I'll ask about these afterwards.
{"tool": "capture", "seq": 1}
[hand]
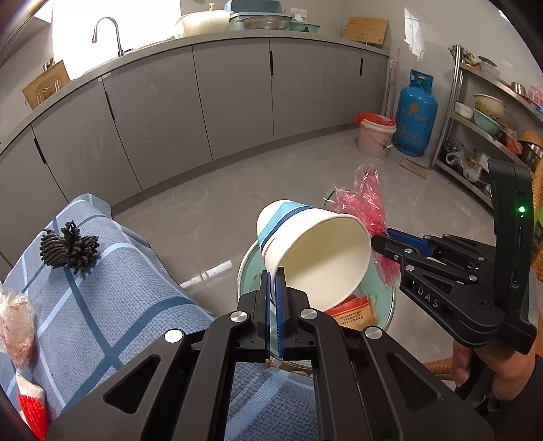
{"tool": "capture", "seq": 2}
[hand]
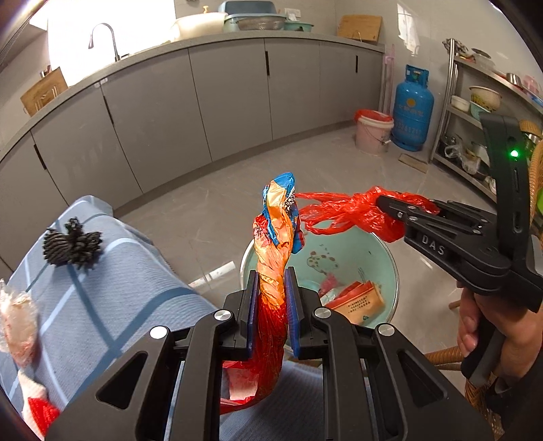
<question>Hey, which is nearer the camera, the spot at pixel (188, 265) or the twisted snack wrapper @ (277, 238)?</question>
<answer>The twisted snack wrapper @ (277, 238)</answer>
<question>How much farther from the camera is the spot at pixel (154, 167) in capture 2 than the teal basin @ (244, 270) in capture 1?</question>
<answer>65 cm</answer>
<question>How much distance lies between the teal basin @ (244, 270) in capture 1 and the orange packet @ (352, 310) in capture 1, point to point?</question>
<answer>16 cm</answer>
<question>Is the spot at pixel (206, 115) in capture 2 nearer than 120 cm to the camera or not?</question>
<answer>Yes</answer>
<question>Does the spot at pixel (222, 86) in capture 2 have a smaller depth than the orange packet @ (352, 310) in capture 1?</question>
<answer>No</answer>
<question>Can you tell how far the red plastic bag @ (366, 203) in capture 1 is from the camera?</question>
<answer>18 cm</answer>
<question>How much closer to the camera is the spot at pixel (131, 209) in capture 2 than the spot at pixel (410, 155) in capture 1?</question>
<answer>29 cm</answer>
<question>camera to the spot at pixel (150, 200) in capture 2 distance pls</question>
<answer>102 cm</answer>
